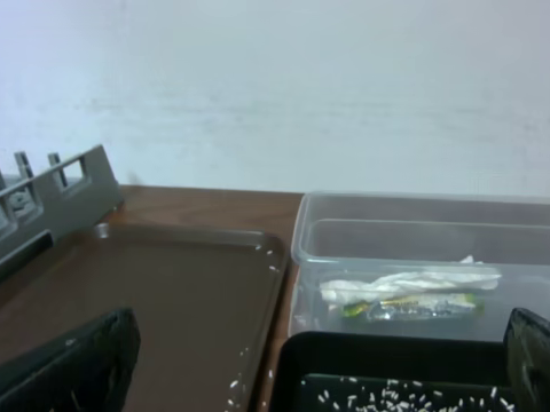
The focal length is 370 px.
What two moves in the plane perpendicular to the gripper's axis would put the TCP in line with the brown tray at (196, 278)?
left by 13.9 centimeters and down by 18.2 centimeters
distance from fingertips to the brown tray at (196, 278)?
roughly 36.0 centimeters
